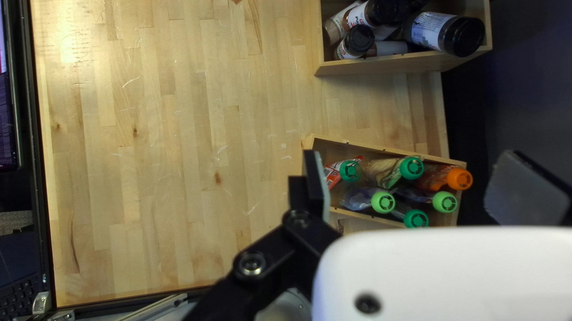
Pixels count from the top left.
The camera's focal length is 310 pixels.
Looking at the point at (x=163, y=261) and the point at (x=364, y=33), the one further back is the point at (x=163, y=261).
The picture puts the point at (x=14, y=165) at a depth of 543 mm.
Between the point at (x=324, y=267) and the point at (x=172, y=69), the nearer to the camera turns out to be the point at (x=324, y=267).
